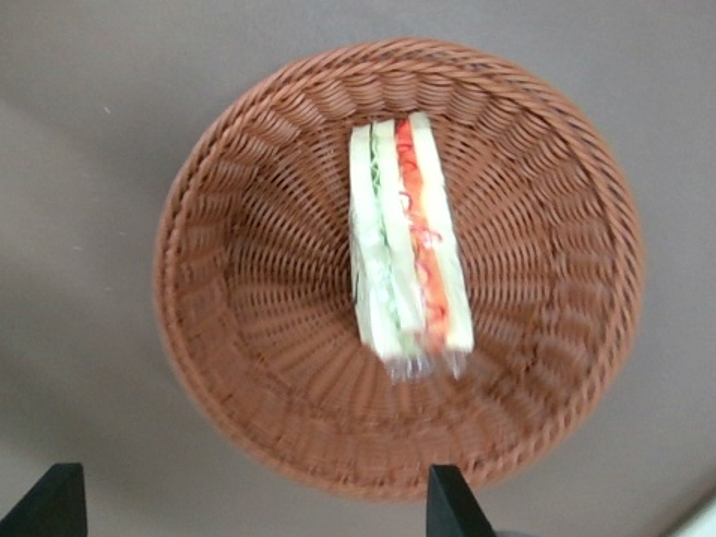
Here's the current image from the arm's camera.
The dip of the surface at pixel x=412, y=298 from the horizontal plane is 44 degrees.
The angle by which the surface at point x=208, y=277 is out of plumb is 31 degrees.
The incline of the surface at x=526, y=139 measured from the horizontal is 65 degrees.
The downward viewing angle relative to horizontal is 75 degrees.
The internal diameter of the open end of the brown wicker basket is 273 mm.
